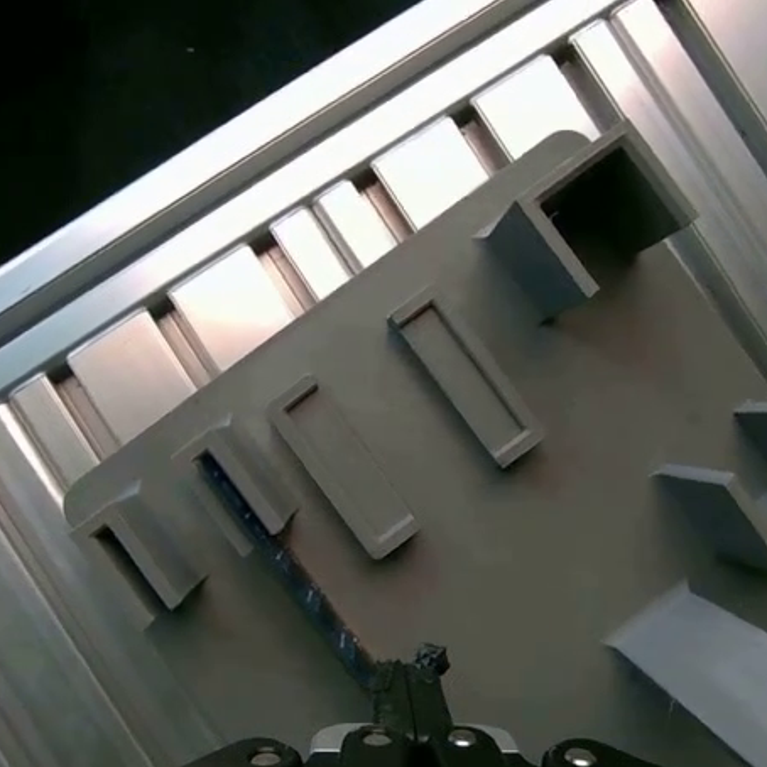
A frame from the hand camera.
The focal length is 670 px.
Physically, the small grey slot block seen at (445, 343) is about 5.7 cm in length.
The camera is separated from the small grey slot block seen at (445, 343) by 20.3 cm.
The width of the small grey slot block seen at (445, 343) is 1.8 cm.
